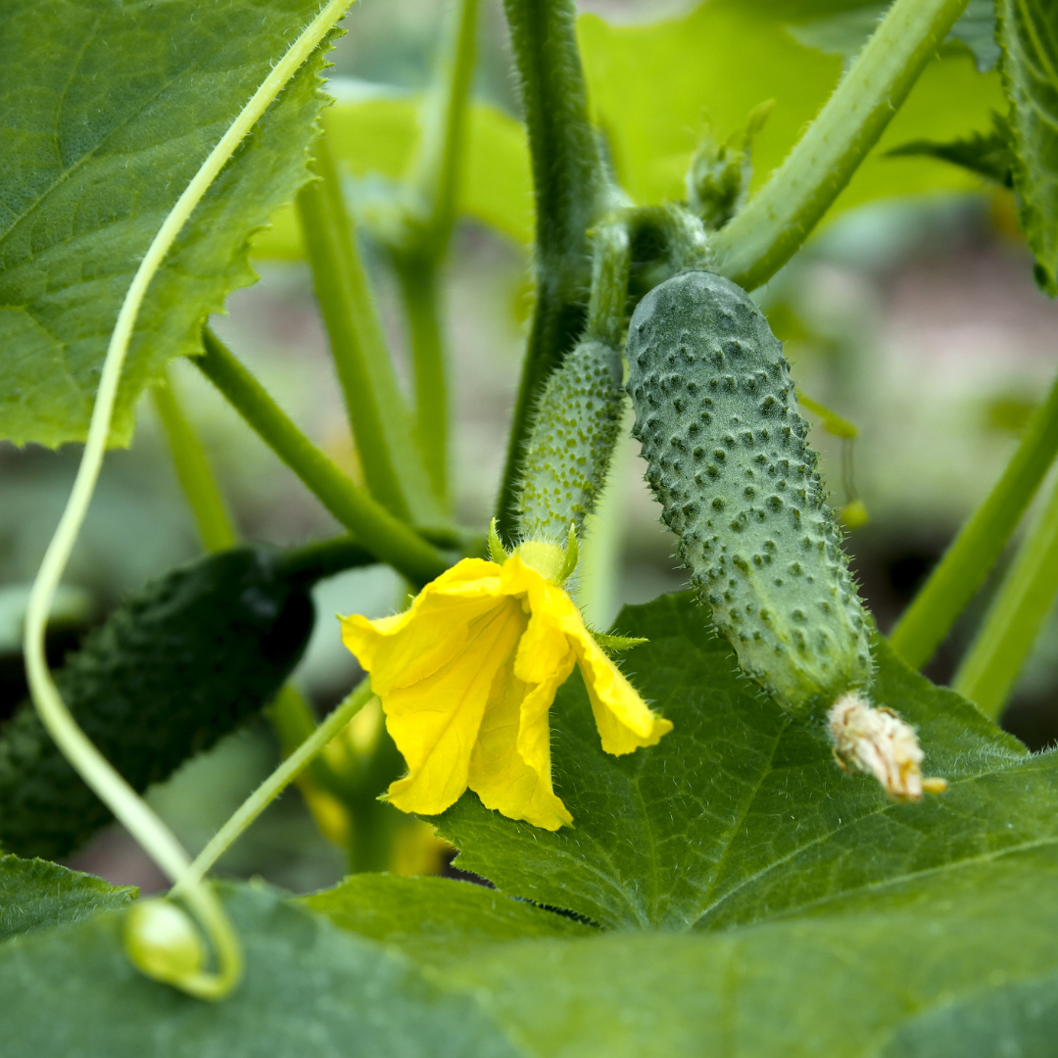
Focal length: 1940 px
How much does the spiny cucumber at [758, 516] measure along its longest side in centimeters? No need to be exact. Spell it out. Nine centimetres
Depth-wise, the thick green stem at [360, 348] or the green leaf at [745, 798]: which comes first? The green leaf
How much is the width of the spiny cucumber at [758, 516] in centimeters? No need to be exact. Spell it out. Two centimetres
Set the gripper width for the thick green stem at [360, 348]: how wide is it in centimeters? No need to be exact. Spell it out. One centimetre
Estimate the distance from the camera to the spiny cucumber at [758, 516]. Measure in centimeters. No need to be exact. Spell it out. Twenty-nine centimetres
